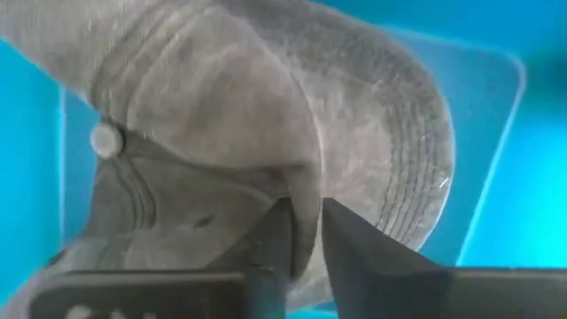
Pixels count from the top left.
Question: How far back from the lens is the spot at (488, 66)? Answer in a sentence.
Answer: The spot at (488, 66) has a depth from the camera of 14.0 centimeters.

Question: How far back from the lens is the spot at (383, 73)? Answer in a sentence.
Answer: The spot at (383, 73) has a depth from the camera of 13.4 centimeters.

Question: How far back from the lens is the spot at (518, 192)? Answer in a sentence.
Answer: The spot at (518, 192) has a depth from the camera of 14.1 centimeters.

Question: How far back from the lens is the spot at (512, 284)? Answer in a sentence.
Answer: The spot at (512, 284) has a depth from the camera of 3.5 centimeters.

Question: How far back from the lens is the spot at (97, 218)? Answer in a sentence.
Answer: The spot at (97, 218) has a depth from the camera of 13.0 centimeters.

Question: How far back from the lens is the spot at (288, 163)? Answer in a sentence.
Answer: The spot at (288, 163) has a depth from the camera of 10.9 centimeters.

